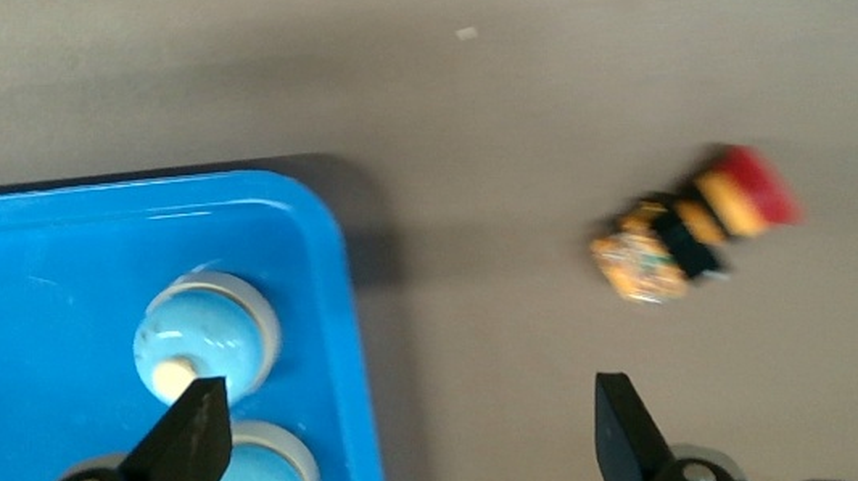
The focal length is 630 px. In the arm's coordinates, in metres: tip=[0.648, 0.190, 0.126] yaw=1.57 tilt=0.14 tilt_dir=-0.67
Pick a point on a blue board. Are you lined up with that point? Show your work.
Blue board: at (47, 277)
Going straight down, the gripper lands at: (452, 224)
Gap right in the picture ≈ -0.203 m
Gap up in the picture ≈ -0.030 m
Picture right, in the arm's axes = (cos(yaw), sin(yaw)) = (cos(1.57), sin(1.57)) = (0.001, 1.000)
Picture up, in the arm's axes = (-sin(yaw), cos(yaw)) = (-1.000, 0.001)
Move = gap right × picture right + gap up × picture up = -0.203 × (0.001, 1.000) + (-0.030) × (-1.000, 0.001) = (0.030, -0.203) m
Target = tip + move = (0.648, 0.190) + (0.030, -0.203) = (0.678, -0.013) m
Distance to move = √(0.030² + (-0.203)²) = 0.205 m
Lined up (within 0.02 m)? 0.205 ≥ 0.02, so no
